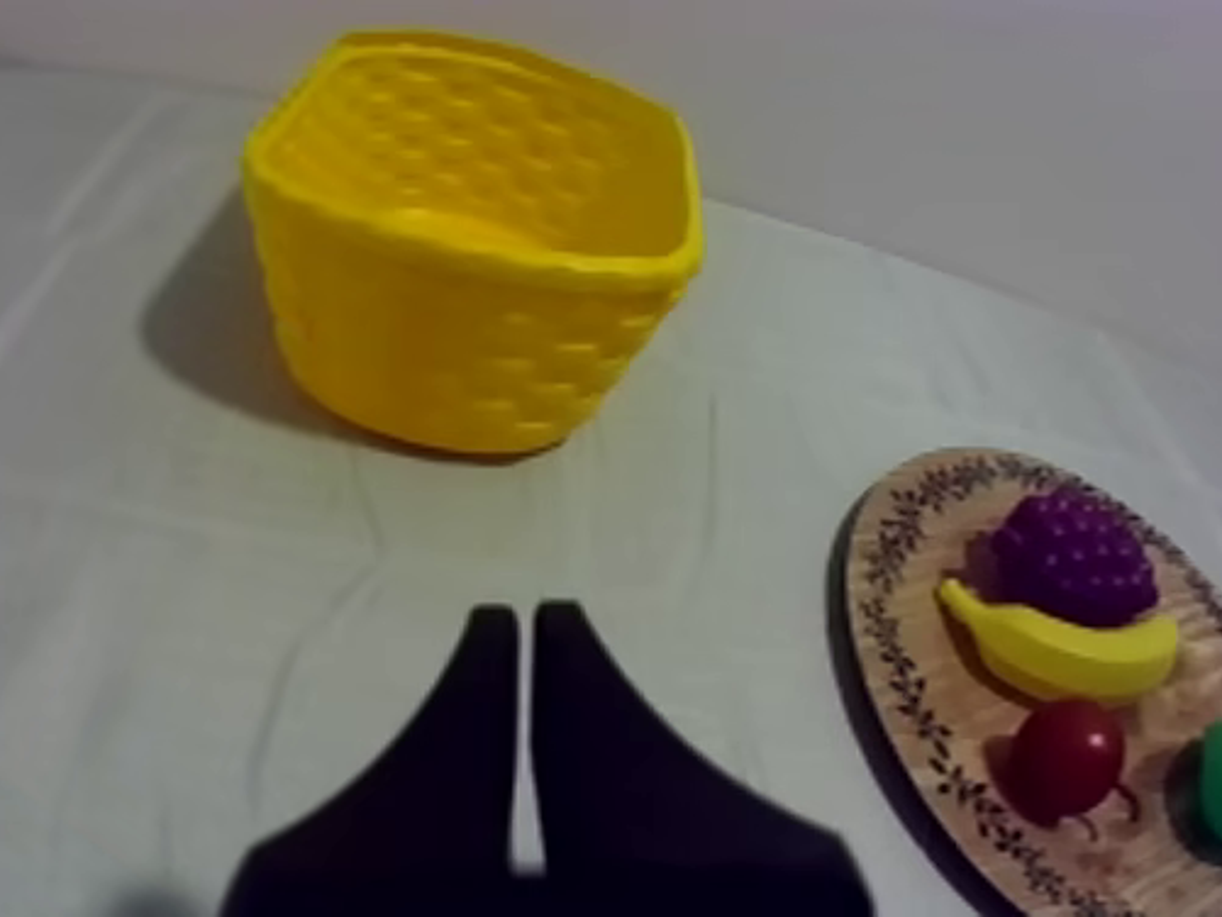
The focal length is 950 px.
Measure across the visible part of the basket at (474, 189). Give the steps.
True size ≈ 17.4 cm
Edges: (244, 160), (658, 321)
Size in pixels = √((658 − 244)² + (321 − 160)²) = 444 px
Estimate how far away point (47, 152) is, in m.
0.548
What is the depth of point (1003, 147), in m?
0.650
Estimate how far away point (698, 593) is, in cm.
39.0
